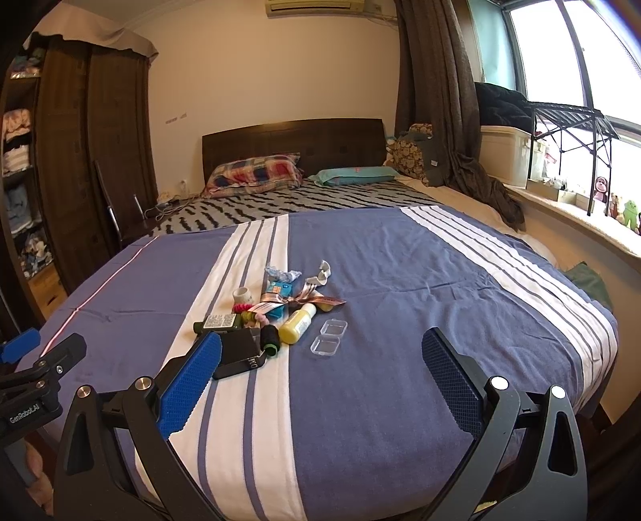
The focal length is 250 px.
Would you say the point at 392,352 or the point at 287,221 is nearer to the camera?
the point at 392,352

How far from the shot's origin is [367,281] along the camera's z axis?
1.561ft

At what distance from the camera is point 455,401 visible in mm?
68

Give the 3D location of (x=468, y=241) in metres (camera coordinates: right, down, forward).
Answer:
(0.434, -0.064, 0.627)

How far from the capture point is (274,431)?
211 millimetres

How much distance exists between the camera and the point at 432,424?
0.652 feet

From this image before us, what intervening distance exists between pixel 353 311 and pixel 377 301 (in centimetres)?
5.2

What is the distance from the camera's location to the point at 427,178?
1.411 meters

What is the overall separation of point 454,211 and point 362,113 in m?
1.303

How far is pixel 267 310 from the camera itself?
0.374m

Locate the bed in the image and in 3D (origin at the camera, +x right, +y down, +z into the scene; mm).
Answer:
(401, 401), at (90, 153, 231)

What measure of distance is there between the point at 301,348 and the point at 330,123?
184.9 cm

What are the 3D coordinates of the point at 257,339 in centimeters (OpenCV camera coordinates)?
(-8.7, 10.6, 32.6)

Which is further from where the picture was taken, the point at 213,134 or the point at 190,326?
the point at 213,134

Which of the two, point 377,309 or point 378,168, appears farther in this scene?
point 378,168

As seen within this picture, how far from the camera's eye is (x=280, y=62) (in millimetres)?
1480

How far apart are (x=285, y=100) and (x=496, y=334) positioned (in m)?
2.020

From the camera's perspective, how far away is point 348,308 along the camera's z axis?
39.8cm
